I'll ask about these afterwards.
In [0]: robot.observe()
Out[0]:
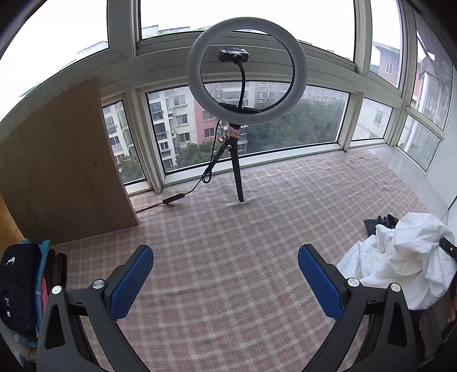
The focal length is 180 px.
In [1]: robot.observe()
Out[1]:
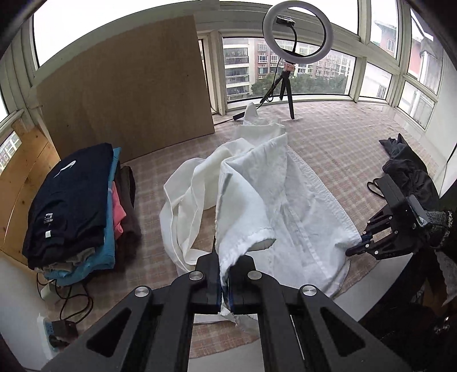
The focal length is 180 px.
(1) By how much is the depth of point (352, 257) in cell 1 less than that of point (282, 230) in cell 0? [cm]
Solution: 16.7
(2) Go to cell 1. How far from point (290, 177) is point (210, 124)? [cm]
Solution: 30.4
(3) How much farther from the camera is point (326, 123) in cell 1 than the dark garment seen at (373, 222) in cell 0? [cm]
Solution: 18.2
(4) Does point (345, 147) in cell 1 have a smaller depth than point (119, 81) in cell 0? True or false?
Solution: false
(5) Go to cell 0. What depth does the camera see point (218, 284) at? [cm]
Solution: 33.7
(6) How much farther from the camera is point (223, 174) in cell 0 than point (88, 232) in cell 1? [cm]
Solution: 41.5
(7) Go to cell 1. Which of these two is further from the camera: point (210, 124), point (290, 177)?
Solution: point (210, 124)
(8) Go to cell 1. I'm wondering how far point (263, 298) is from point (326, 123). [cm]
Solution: 72.5
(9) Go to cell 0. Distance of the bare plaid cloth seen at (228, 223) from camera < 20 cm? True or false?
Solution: false
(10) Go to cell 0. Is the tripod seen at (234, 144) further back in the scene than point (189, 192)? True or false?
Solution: false
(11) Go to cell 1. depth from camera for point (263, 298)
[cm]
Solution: 6.3
